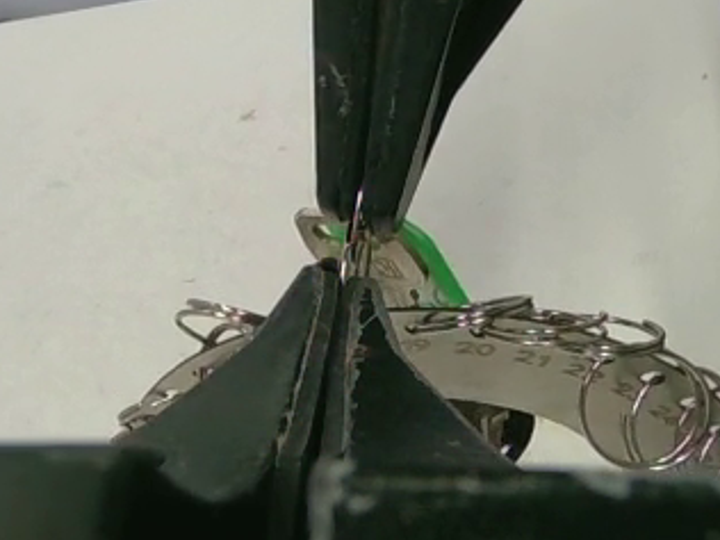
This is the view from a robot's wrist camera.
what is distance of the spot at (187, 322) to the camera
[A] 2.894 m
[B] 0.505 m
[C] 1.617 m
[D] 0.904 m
[B]
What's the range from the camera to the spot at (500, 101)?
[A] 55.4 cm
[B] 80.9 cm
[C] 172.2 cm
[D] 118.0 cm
[A]
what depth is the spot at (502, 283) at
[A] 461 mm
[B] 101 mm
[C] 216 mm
[A]
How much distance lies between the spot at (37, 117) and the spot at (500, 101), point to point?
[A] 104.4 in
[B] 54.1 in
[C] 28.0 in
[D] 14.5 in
[D]
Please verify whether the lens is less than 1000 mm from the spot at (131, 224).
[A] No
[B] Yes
[B]
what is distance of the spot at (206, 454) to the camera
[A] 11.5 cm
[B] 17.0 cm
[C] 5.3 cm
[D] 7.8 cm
[D]
